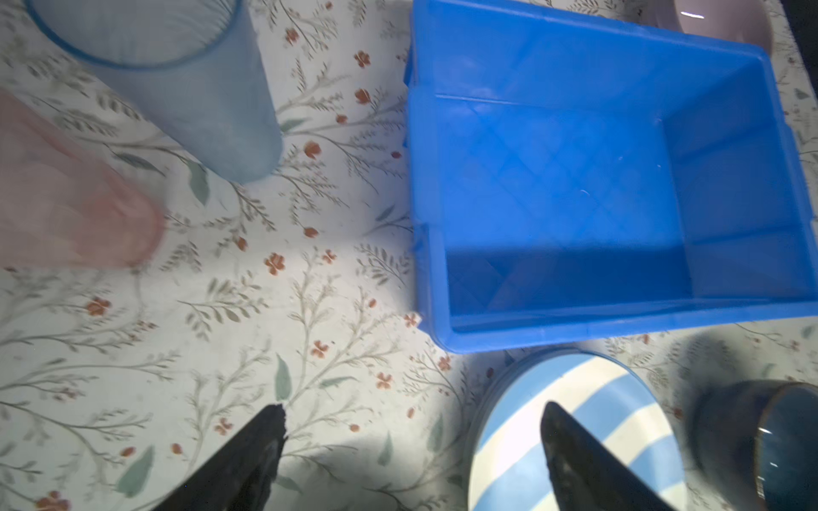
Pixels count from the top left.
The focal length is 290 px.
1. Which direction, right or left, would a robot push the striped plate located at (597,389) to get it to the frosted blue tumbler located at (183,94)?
Left
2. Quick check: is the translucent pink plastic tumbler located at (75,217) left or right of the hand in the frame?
Left
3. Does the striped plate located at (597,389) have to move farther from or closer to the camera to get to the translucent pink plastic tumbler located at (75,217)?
Closer
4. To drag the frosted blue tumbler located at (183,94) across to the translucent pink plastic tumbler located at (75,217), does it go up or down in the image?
Down
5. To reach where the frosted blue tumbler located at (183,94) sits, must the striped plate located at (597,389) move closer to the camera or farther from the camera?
Closer
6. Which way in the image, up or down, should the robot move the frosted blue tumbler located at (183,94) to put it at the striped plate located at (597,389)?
Down
